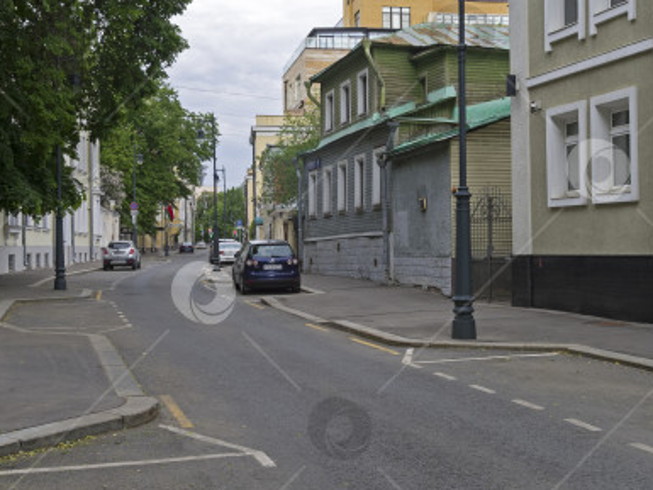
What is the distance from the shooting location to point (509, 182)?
26.3m

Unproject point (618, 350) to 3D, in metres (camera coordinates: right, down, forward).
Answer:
(3.99, 1.43, 13.59)

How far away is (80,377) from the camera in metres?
11.3

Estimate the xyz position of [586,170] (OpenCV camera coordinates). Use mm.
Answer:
(4892, -1420, 18525)

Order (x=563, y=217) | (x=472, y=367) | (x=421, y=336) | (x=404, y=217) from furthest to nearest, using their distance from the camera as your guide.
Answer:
(x=404, y=217)
(x=563, y=217)
(x=421, y=336)
(x=472, y=367)

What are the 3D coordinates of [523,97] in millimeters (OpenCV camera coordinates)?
(4153, -3126, 20613)

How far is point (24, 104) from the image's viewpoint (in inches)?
961

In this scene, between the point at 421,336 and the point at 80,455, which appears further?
the point at 421,336

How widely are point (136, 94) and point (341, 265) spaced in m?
11.6

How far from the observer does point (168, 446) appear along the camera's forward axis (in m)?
7.98

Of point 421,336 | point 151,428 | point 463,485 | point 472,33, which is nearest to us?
point 463,485

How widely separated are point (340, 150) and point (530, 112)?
16536 millimetres

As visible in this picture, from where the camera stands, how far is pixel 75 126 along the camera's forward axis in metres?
27.0

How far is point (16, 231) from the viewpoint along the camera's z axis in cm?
4191

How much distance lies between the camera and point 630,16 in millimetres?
16976

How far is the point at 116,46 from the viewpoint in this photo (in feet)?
84.1

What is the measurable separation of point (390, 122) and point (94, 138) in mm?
8896

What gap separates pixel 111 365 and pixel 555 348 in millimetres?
6289

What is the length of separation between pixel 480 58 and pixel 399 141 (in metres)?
4.18

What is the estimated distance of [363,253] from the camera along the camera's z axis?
3268 centimetres

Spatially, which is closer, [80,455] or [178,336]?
[80,455]

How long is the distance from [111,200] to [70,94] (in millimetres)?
46580

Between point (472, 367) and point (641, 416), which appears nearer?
point (641, 416)
